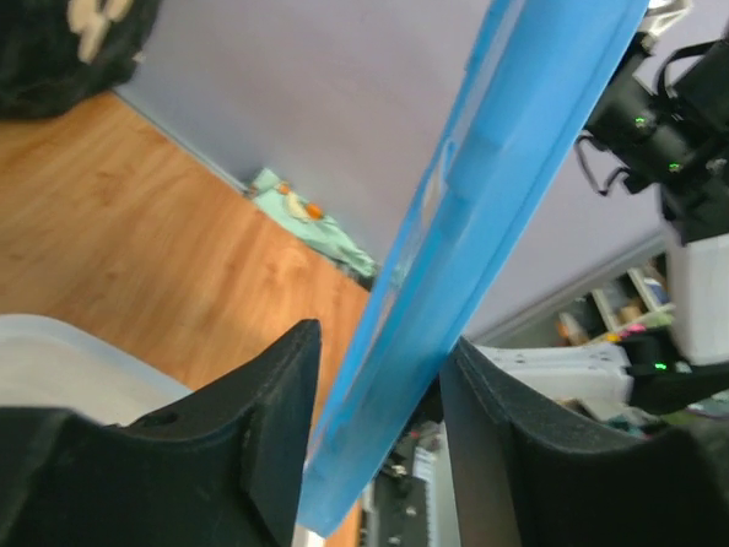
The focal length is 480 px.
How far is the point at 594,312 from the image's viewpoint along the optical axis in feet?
12.55

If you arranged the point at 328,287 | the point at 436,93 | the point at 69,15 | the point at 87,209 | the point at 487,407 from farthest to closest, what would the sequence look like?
the point at 328,287 → the point at 436,93 → the point at 87,209 → the point at 69,15 → the point at 487,407

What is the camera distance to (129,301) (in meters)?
0.50

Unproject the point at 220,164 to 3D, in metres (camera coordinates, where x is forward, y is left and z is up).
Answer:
(0.805, 0.240, 0.181)

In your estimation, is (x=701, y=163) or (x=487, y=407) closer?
(x=487, y=407)

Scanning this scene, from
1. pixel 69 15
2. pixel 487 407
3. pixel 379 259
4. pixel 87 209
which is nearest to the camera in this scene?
pixel 487 407

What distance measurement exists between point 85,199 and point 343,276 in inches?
15.82

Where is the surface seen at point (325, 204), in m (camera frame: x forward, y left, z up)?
(0.848, 0.068, 0.122)

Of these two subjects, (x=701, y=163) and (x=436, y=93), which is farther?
(x=436, y=93)

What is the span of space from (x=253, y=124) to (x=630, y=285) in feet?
12.32

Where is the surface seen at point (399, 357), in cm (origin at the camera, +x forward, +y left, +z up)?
(12.5, -0.9, -2.2)

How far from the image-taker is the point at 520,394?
89 mm

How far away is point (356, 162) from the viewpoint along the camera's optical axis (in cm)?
79.2

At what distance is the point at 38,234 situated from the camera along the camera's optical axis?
0.47 meters

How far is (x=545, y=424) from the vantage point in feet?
0.24

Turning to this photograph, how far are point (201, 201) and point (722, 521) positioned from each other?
68.8cm

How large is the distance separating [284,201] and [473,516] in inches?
29.99

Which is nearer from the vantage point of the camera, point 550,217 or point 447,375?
point 447,375

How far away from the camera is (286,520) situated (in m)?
0.10

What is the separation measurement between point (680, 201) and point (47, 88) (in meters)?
0.59

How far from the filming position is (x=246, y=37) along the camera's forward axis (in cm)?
67.4

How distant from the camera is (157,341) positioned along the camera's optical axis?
49.8 cm

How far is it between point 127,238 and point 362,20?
41.9cm
